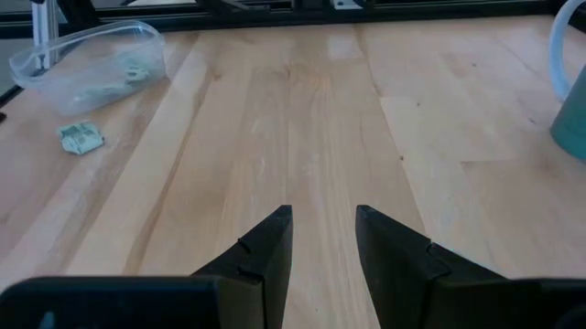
| the pale green packet distance (gripper tips) | 280 millimetres |
| jaw alignment to the mug | right 211 millimetres; up 2 millimetres |
| the mug forward separation from the jaw tips along the tool axis | 138 millimetres |
